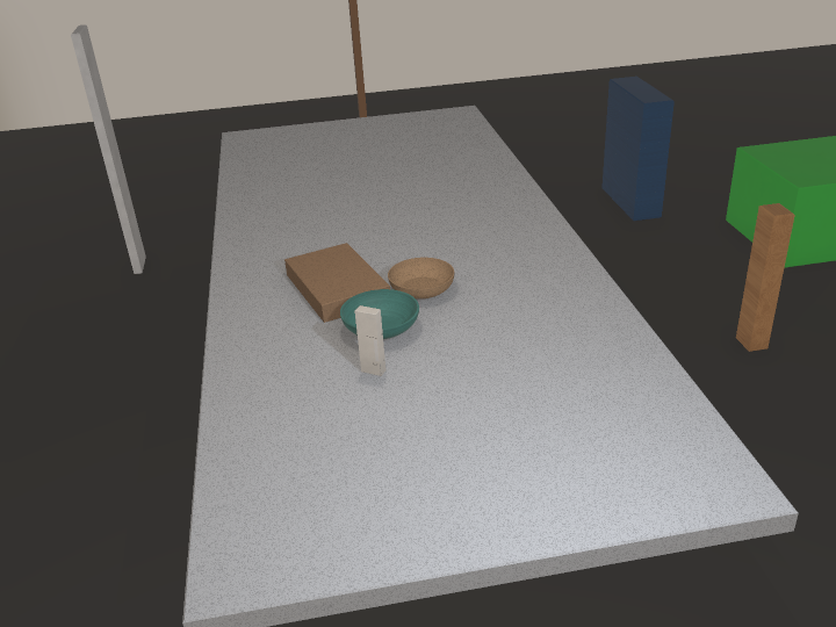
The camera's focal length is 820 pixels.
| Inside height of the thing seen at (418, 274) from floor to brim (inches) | 1 |
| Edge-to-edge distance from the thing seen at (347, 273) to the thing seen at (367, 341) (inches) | 5 |
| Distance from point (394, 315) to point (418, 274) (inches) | 5 |
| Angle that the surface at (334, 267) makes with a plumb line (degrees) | 90 |
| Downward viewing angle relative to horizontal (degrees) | 31 |
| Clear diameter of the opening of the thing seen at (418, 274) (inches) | 4 |
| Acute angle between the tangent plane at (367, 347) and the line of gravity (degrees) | 0 |
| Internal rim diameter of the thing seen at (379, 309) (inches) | 4 |
